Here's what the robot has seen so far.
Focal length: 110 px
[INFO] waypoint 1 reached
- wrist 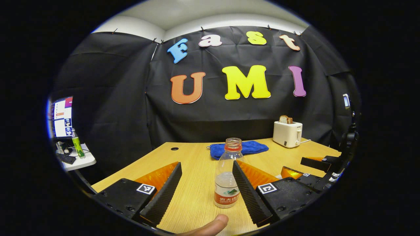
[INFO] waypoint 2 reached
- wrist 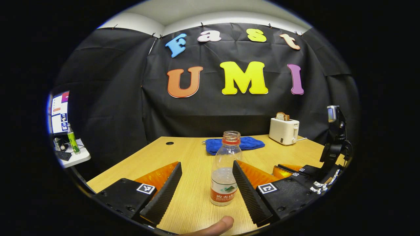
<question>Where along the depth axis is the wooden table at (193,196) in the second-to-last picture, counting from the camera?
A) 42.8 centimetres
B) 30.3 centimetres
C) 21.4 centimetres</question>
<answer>C</answer>
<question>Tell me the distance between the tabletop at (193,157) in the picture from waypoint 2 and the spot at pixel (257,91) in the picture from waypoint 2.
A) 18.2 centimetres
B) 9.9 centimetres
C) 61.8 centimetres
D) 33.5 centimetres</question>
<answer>C</answer>
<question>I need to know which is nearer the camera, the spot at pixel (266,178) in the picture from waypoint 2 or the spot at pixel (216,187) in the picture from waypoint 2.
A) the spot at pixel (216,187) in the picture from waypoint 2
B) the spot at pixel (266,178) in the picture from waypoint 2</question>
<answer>B</answer>
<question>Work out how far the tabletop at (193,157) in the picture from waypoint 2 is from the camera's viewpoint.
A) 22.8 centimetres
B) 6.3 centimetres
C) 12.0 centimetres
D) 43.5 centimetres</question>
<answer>D</answer>
